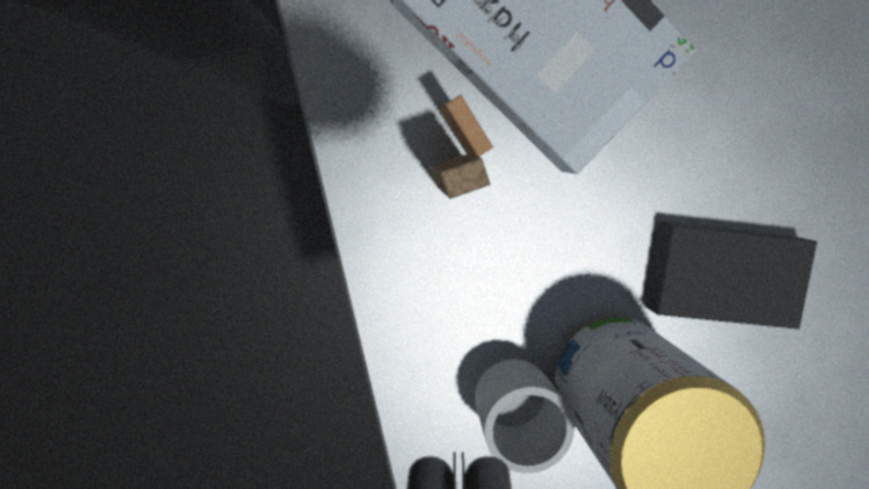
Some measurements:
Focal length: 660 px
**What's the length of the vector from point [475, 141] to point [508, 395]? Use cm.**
13.6

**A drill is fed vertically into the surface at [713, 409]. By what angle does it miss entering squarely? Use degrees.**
0

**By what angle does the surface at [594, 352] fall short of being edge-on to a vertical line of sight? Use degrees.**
0

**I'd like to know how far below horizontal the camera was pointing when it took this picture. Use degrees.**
80

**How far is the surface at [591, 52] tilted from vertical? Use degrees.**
90

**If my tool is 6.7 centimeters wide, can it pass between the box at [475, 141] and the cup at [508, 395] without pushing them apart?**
yep

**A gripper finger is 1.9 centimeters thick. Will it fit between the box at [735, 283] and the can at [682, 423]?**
nope

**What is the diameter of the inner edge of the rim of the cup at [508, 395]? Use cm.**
4.1

